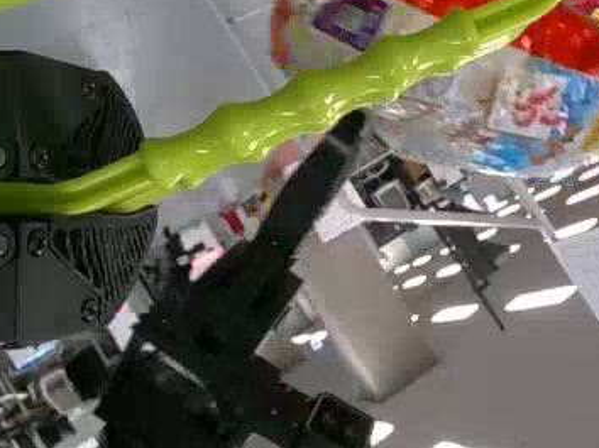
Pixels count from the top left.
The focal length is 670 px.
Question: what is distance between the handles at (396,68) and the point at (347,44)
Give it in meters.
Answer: 0.147 m

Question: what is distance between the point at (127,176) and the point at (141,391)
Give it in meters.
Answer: 0.234 m

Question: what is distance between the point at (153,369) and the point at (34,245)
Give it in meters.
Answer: 0.222 m

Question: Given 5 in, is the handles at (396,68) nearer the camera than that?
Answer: no

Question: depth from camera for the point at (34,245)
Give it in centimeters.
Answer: 14.9 cm

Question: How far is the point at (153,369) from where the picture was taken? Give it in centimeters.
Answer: 35.9 cm

